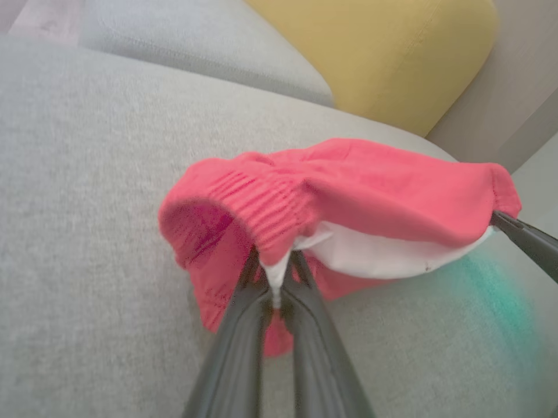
The depth of the yellow cushion seen at x=379, y=53 is 70.0 cm.
The camera is separated from the surface at x=401, y=33 by 65.9 cm.
distance from the yellow cushion seen at x=379, y=53 to the surface at x=518, y=49 is roughly 38.1 cm
The surface at x=142, y=319 is at a depth of 12.5 cm.
In this photo, of the surface at x=515, y=354 and the surface at x=518, y=49, the more distant one is the surface at x=518, y=49.
Between the surface at x=328, y=327 and the surface at x=3, y=138, the one that comes first in depth is the surface at x=328, y=327.
